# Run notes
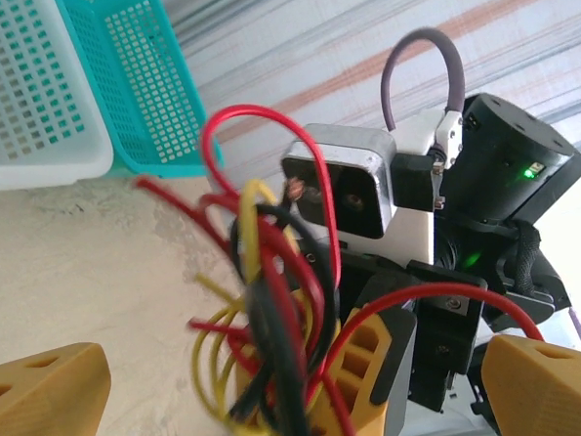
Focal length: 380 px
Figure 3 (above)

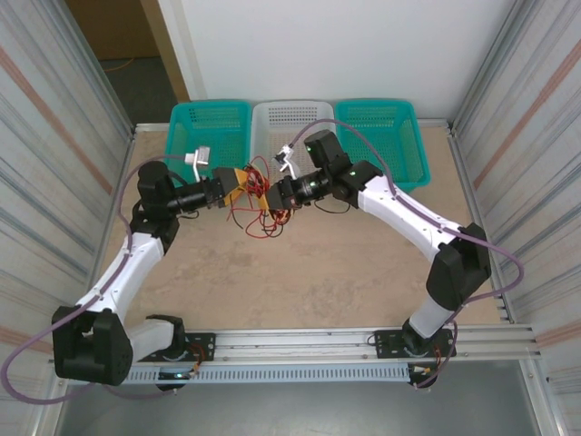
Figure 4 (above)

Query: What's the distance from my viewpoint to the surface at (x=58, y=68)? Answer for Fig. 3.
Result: 35.2 cm.
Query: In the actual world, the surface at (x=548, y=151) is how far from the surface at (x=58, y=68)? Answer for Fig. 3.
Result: 39.8 cm.
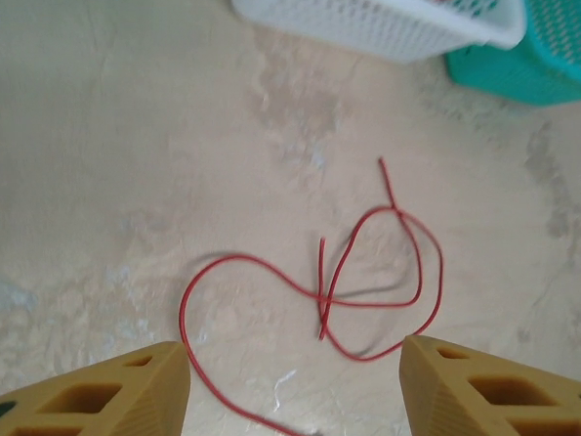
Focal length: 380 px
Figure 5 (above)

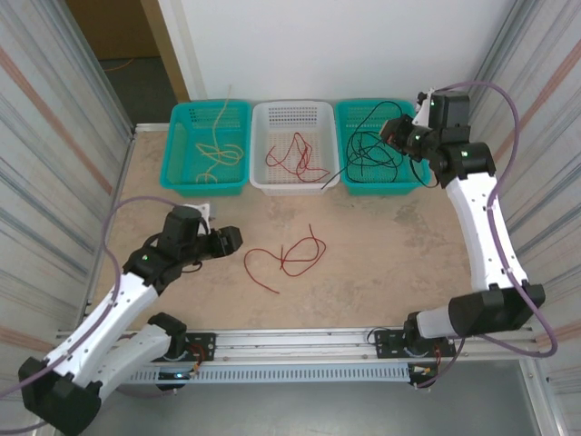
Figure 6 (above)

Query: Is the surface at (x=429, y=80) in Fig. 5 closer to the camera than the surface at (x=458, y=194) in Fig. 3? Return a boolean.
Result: False
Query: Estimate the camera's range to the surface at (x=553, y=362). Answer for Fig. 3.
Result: 7.4 cm.
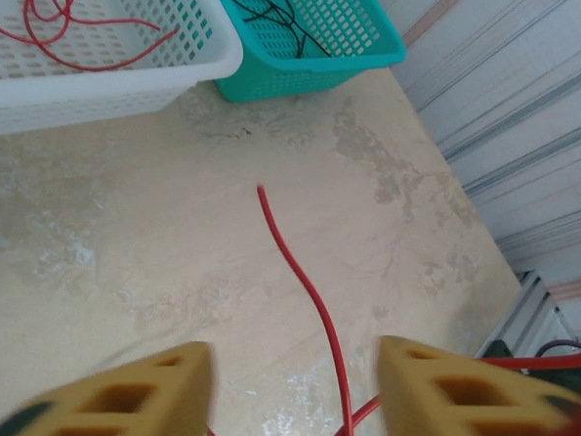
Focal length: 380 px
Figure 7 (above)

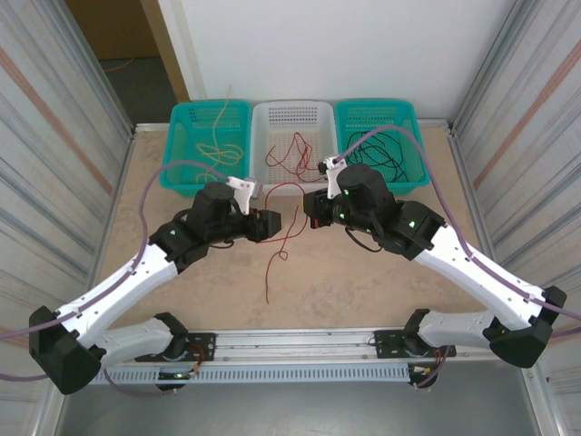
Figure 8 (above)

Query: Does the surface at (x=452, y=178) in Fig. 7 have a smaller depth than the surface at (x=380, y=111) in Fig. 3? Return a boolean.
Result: True
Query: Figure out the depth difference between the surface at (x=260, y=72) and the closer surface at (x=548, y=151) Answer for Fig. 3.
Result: 62.2 cm.
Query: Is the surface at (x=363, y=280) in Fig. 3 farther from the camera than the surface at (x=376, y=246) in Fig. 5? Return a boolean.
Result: False
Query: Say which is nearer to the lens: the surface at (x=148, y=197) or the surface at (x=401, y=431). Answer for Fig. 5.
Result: The surface at (x=148, y=197).
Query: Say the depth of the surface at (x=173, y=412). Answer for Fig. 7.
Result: 6.8 cm.
